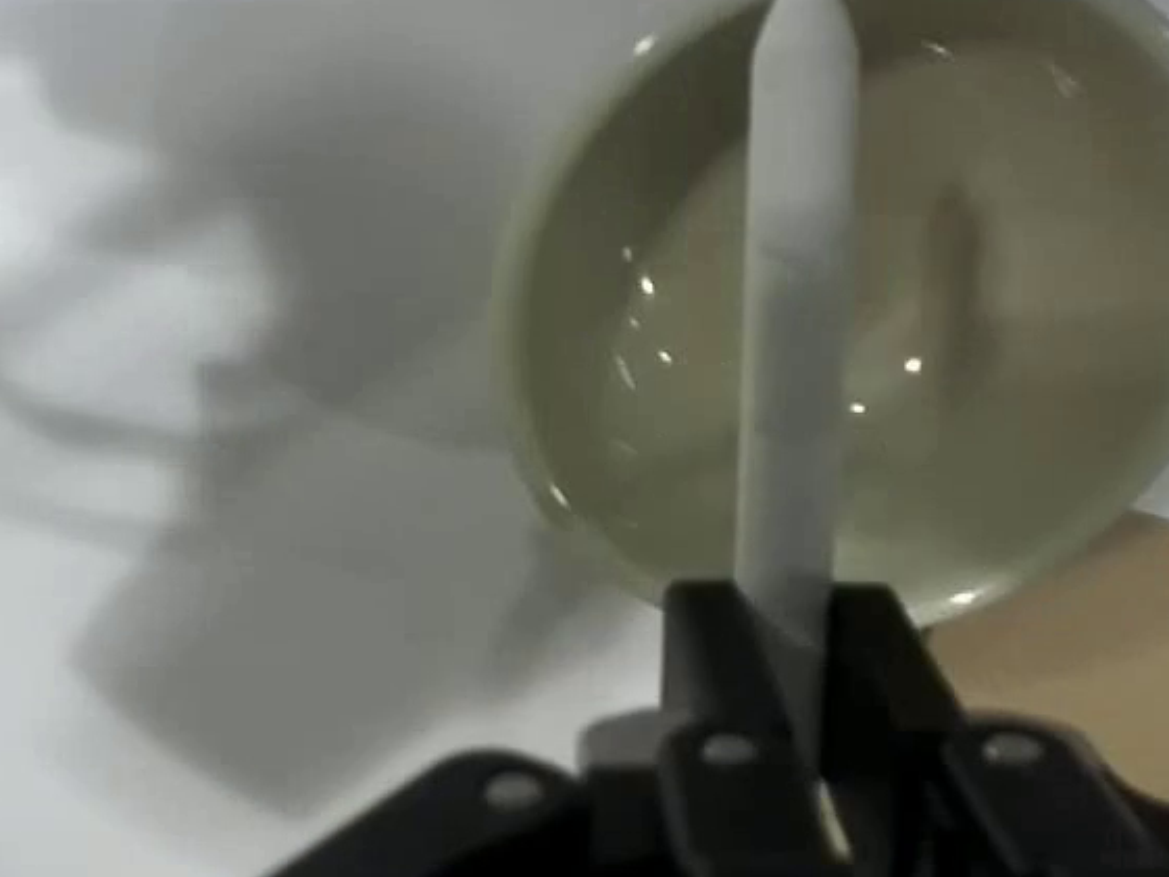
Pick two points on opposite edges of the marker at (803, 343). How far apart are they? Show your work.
Physical size: about 1.1 cm
Edge pixels: (741, 341), (848, 345)
Size in pixels = sqrt((848 - 741)^2 + (345 - 341)^2) = 107 px
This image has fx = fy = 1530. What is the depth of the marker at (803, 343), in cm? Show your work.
Depth = focal length * physical size / size in pixels = 1530 * 1.1 / 107 = 15.7 cm
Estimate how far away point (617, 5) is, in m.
0.293
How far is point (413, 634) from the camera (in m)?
0.360
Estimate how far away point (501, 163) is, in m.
0.306
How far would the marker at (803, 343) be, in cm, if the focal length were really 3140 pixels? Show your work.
Depth = focal length * physical size / size in pixels = 3140 * 1.1 / 107 = 32.3 cm
